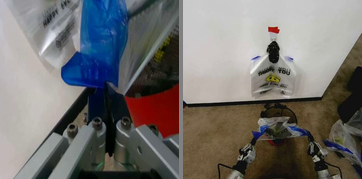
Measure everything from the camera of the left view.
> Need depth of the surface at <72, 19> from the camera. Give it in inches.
17.6 in
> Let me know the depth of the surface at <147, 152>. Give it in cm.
6.5 cm
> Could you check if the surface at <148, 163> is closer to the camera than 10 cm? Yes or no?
Yes
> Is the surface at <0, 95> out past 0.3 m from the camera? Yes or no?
Yes
